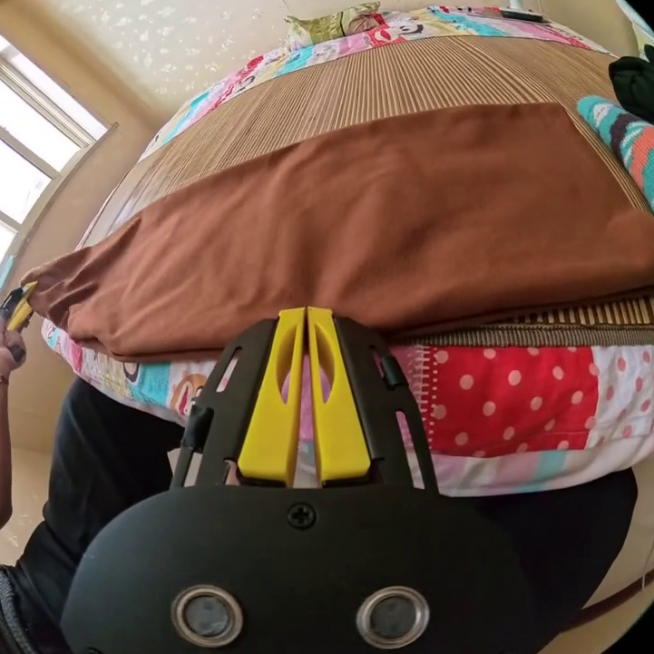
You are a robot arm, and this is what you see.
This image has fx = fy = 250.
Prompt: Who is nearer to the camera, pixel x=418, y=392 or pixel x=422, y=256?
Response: pixel x=418, y=392

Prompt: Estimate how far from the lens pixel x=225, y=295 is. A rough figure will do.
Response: 0.21 m

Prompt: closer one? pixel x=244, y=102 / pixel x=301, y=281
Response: pixel x=301, y=281

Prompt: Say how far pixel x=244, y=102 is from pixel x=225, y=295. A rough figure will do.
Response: 0.70 m

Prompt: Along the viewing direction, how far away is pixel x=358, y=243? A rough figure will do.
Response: 0.18 m

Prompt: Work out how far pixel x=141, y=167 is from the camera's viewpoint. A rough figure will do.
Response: 0.75 m

